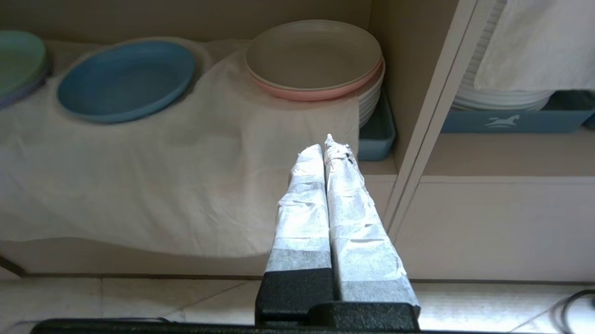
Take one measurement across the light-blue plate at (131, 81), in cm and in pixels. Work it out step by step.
True span: about 19.7 cm
Edges: (59, 101), (194, 64)
Apparent span = sqrt((194 - 59)^2 + (101 - 64)^2) = 140 px
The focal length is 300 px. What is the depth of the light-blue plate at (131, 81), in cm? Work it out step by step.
Depth = focal length * true span / apparent span = 300 * 19.7 / 140 = 42.2 cm
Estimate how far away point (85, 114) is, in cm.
41.4
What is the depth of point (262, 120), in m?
0.386
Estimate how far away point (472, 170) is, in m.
0.418
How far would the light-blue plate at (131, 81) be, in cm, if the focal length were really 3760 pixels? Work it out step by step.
Depth = focal length * true span / apparent span = 3760 * 19.7 / 140 = 529.1 cm
